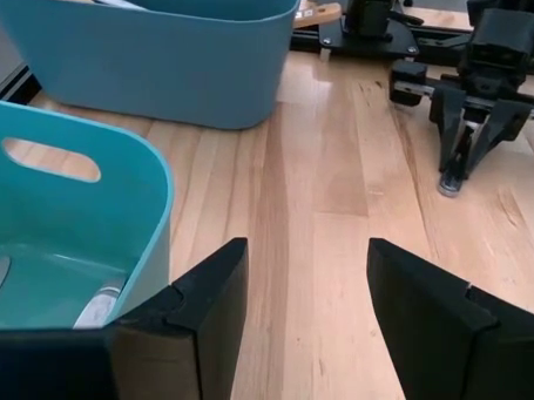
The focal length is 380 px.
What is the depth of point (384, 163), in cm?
35.8
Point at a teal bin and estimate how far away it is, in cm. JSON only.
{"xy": [180, 61], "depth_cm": 31.0}
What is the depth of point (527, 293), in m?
0.275
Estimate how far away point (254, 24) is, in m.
0.279
